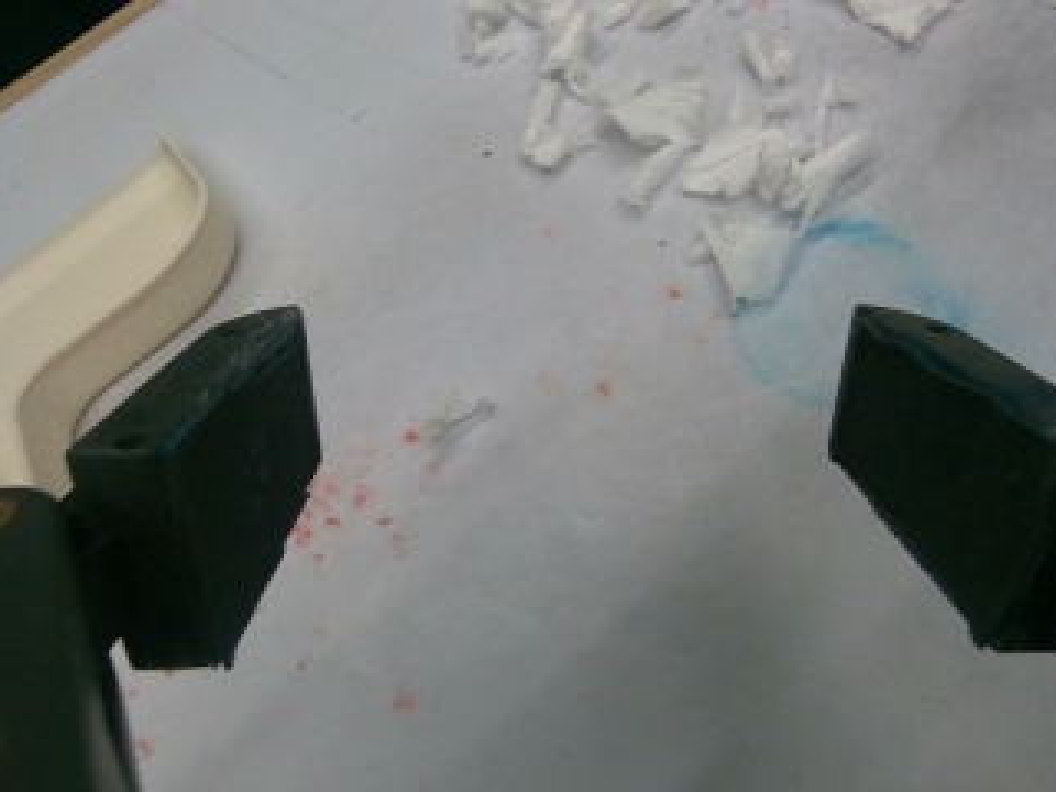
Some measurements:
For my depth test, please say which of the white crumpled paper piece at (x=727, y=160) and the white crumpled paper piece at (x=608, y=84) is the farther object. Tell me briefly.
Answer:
The white crumpled paper piece at (x=608, y=84), by depth.
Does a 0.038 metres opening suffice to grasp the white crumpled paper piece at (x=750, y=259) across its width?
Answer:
Yes
